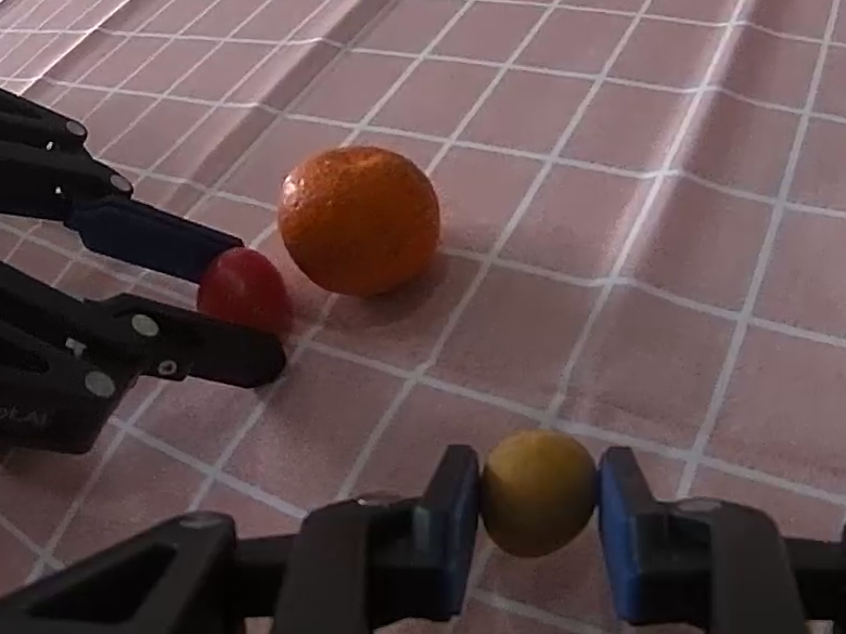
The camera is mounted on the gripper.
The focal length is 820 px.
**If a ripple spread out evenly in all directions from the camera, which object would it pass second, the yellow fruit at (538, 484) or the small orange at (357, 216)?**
The small orange

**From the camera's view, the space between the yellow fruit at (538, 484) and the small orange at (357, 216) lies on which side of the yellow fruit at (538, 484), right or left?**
Left

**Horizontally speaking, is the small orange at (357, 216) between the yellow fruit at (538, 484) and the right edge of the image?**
No

